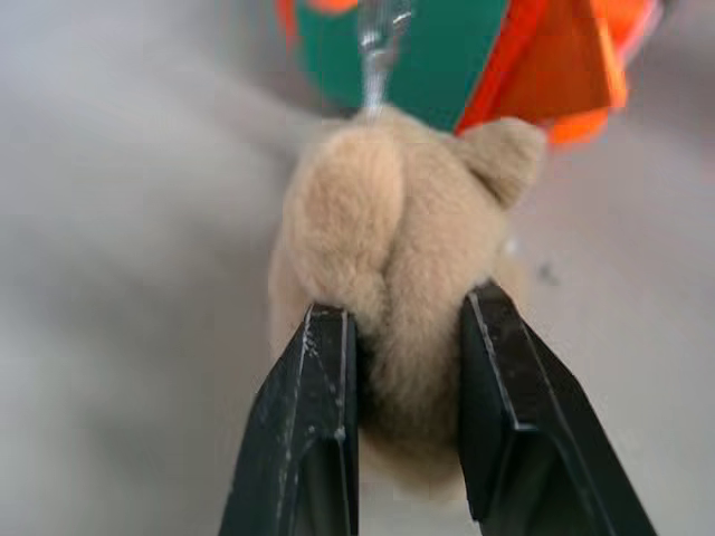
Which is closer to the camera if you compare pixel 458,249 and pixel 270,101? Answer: pixel 458,249
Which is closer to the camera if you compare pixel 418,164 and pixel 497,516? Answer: pixel 497,516
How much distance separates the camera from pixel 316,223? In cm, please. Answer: roughly 8.0 cm
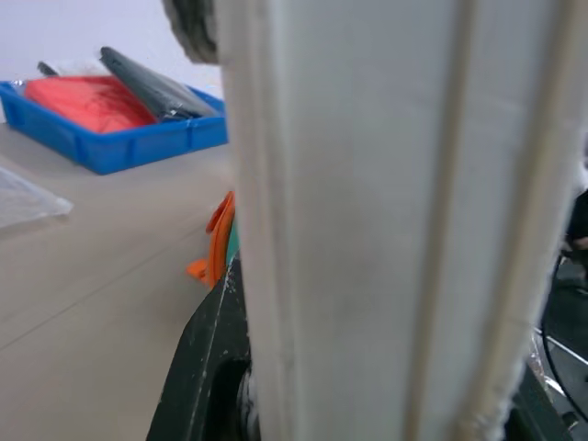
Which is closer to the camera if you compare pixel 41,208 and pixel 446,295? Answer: pixel 446,295
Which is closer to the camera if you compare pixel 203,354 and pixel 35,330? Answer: pixel 203,354
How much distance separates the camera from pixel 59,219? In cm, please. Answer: roughly 40.3 cm
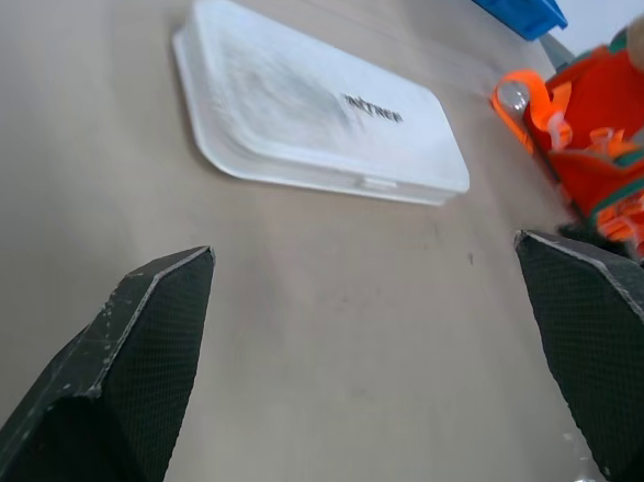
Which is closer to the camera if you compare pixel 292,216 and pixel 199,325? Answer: pixel 199,325
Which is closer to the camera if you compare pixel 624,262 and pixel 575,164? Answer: pixel 624,262
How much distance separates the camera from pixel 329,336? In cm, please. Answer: roughly 18.2 cm
